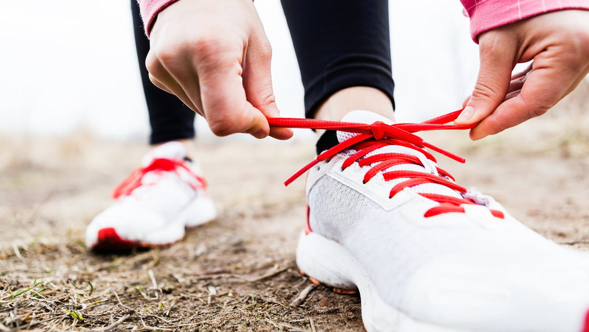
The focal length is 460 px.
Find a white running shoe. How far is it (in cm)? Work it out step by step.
Pixel: (153, 204)
Edge pixels: (89, 249), (199, 170)
Apparent size = √((199 - 89)² + (249 - 170)²) = 135 px
Real size ≈ 17.0 cm
Distance = focal length · real size / apparent size = 460 · 17.0 / 135 = 57.9 cm
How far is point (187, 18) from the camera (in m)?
0.290
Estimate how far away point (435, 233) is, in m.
0.289
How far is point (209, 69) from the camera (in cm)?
28.2
